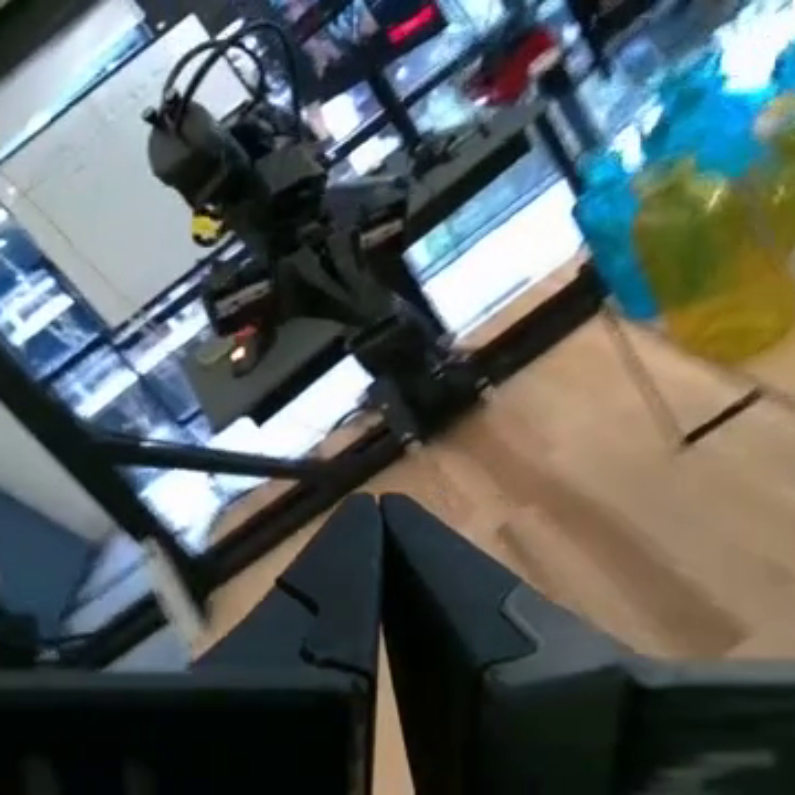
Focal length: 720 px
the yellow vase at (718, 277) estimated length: 113 millimeters
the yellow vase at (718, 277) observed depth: 379 millimeters
